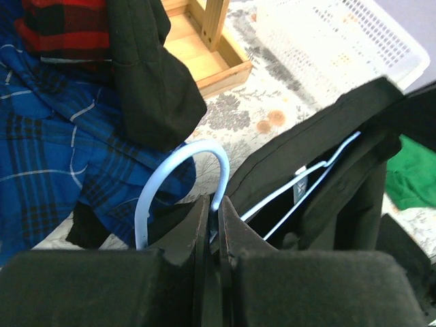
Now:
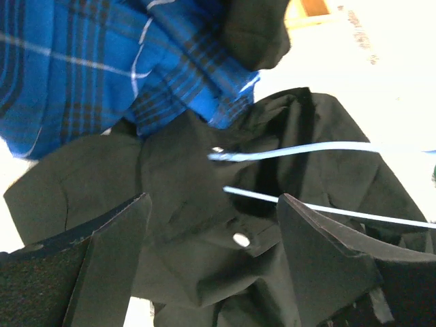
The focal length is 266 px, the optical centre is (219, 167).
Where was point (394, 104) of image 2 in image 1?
hidden
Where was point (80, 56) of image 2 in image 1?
[26, 169]
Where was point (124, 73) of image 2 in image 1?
[65, 172]
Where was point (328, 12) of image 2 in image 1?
[242, 61]
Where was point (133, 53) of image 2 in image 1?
[68, 155]
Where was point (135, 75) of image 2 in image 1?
[74, 173]
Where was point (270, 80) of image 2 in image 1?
[207, 129]
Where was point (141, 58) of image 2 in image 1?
[75, 158]
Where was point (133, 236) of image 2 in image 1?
on the gripper
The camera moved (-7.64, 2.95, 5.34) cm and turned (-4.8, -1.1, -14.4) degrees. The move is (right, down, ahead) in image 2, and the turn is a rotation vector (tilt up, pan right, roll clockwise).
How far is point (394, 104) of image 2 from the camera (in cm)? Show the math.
Same point in image 1: hidden, so can't triangulate
Depth by eye ≈ 50.6 cm
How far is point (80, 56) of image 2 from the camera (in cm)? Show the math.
Same point in image 1: (26, 169)
Lens distortion: small
Corrected for the turn = (26, 169) rotated by (4.8, 1.1, 14.4) degrees = (40, 100)
Shift in y = 100 − 56 = 44 px
Pixels from centre = 100 − 167 = -67 px
Depth = (focal length × move down − pixels from centre × move ahead) / shift = (266 × 2.95 − (-67) × 5.34) / 44 = (784.7 − (-357.78)) / 44 = 1142.48 / 44 = 26.0 cm
